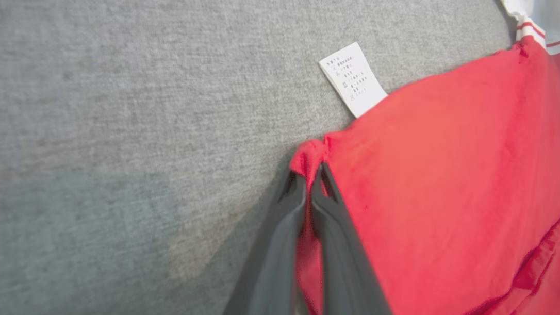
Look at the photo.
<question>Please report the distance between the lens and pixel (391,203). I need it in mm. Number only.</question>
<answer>114</answer>
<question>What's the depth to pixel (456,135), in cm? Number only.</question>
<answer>13.9</answer>
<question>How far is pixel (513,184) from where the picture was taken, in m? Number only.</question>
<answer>0.157</answer>
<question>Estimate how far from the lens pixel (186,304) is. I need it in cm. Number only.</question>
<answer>7.7</answer>
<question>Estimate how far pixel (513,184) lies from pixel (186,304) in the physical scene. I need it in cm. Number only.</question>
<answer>20.5</answer>
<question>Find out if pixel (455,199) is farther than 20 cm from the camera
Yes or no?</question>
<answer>No.</answer>
